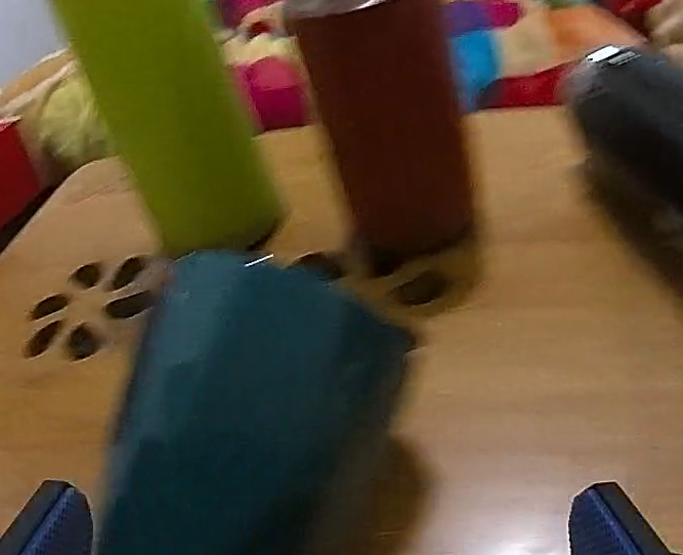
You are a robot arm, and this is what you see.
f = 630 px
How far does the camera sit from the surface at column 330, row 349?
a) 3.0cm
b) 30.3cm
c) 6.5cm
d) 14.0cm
d
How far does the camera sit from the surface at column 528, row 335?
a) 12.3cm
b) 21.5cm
b
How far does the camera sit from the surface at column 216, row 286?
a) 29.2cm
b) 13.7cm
b
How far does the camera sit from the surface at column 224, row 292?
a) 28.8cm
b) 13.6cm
b
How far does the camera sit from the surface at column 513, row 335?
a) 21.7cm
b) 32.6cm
a
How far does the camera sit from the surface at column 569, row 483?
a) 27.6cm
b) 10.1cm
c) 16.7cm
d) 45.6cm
c
